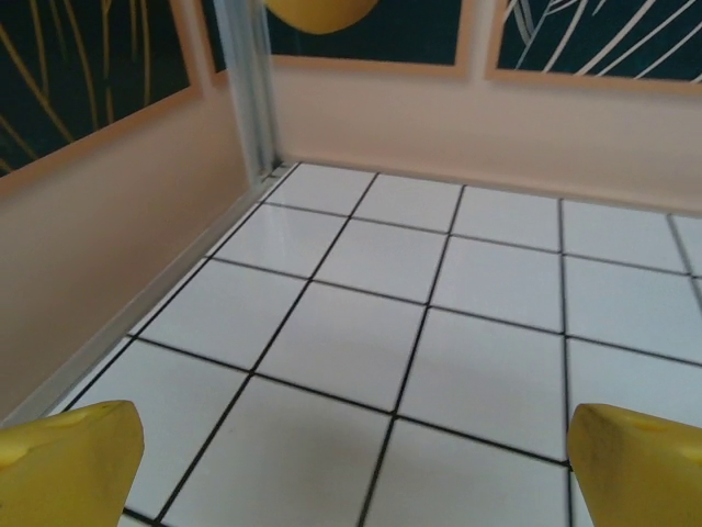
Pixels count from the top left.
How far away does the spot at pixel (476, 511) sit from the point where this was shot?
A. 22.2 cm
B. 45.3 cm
A
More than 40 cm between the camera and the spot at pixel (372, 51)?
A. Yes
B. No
A
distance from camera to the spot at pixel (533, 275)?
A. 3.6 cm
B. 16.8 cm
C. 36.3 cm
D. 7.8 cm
C
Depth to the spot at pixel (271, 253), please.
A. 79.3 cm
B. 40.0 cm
B
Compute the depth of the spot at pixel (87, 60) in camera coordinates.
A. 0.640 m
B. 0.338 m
B
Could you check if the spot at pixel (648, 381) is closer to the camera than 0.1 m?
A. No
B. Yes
A
